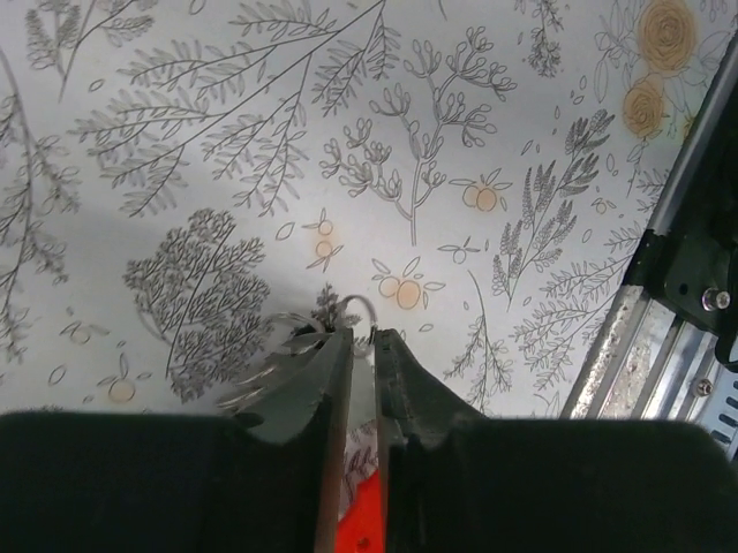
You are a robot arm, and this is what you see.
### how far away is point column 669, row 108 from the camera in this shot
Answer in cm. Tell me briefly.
In this image, the depth of point column 669, row 108 is roughly 23.8 centimetres.

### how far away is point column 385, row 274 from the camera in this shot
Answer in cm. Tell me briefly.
In this image, the depth of point column 385, row 274 is roughly 19.9 centimetres.

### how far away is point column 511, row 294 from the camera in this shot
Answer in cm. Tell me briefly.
In this image, the depth of point column 511, row 294 is roughly 21.9 centimetres.

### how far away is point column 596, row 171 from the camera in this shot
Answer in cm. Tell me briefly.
In this image, the depth of point column 596, row 171 is roughly 22.7 centimetres.

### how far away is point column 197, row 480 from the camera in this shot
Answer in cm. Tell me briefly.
In this image, the depth of point column 197, row 480 is roughly 3.1 centimetres.

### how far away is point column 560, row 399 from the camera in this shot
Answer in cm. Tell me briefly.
In this image, the depth of point column 560, row 399 is roughly 23.4 centimetres.

